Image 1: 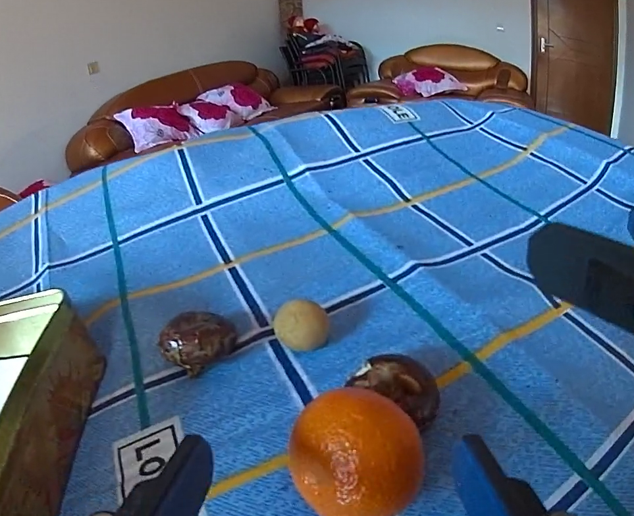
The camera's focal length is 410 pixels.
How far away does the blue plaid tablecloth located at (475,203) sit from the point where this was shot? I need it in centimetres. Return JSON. {"answer_cm": 31.5}
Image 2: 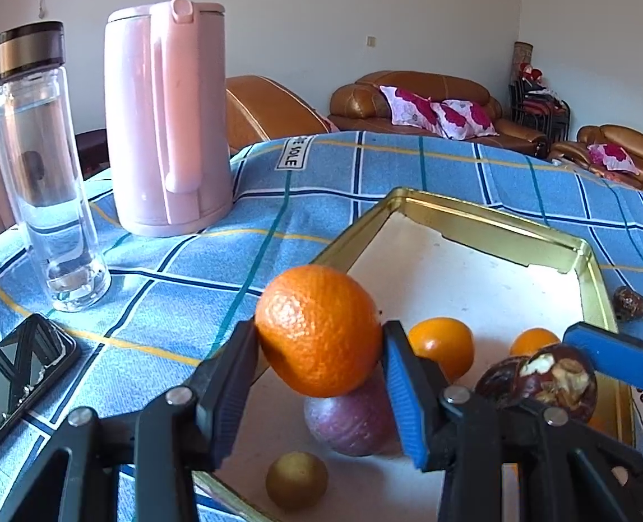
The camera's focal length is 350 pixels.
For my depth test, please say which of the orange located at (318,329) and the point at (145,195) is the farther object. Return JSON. {"answer": "point at (145,195)"}
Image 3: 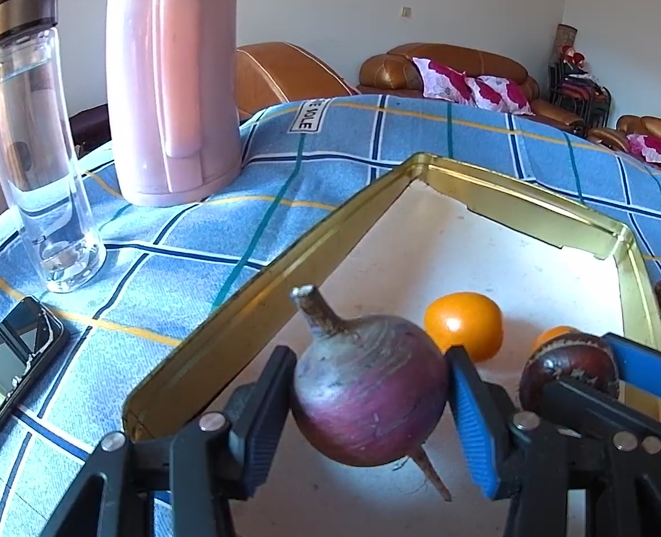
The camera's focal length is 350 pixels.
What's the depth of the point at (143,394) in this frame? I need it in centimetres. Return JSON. {"answer_cm": 10.3}
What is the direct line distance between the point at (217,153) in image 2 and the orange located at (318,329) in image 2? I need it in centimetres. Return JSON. {"answer_cm": 27.4}
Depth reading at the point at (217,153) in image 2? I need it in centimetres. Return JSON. {"answer_cm": 32.1}
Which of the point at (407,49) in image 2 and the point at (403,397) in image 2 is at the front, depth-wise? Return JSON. {"answer": "point at (403,397) in image 2"}
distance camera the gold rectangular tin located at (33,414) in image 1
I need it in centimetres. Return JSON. {"answer_cm": 13.6}
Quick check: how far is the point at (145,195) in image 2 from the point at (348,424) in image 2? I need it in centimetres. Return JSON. {"answer_cm": 27.7}
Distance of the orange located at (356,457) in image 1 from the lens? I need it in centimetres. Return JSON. {"answer_cm": 10.6}
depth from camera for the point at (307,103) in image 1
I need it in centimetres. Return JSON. {"answer_cm": 310.2}
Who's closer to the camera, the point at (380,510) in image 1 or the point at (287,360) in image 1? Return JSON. {"answer": "point at (380,510) in image 1"}
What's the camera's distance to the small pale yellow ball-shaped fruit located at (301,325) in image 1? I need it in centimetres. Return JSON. {"answer_cm": 19.1}
